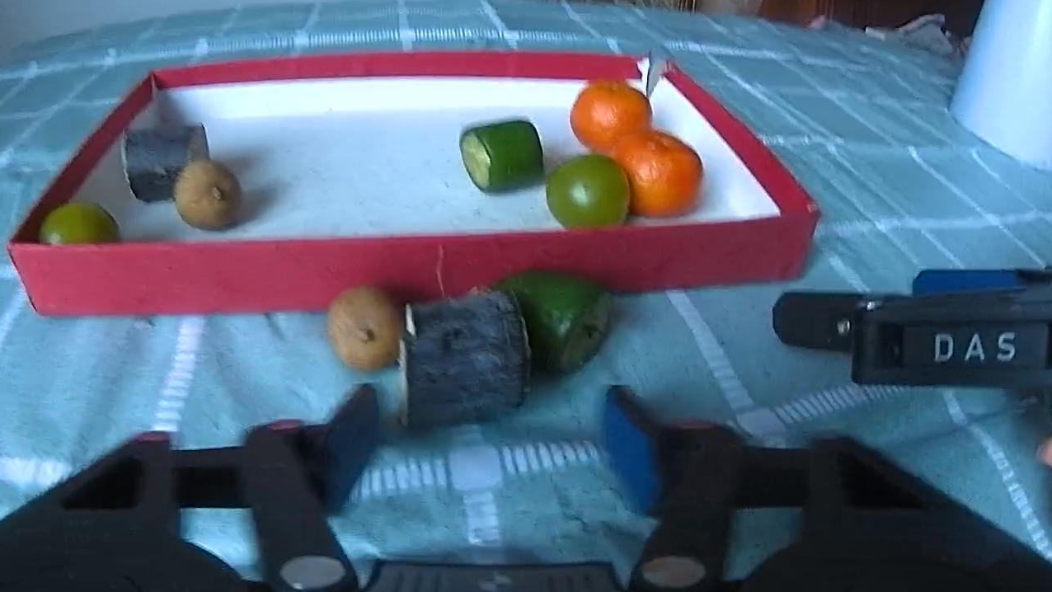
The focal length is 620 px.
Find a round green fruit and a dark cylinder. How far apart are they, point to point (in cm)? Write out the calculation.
Round green fruit: at (585, 190), depth ≈ 24.4 cm
Dark cylinder: at (465, 357), depth ≈ 15.8 cm
Offset across the image ≈ 6.7 cm
Depth offset = 24.4 - 15.8 = 8.6 cm
Total distance = √(offset across the image² + depth offset²) = √(6.7² + 8.6²) = 10.9 cm
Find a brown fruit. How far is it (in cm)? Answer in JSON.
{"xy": [208, 194], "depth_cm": 22.8}
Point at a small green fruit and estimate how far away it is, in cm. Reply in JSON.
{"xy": [78, 223], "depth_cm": 18.8}
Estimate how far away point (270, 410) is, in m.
0.172
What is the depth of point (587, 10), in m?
0.644
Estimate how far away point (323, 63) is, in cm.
34.0
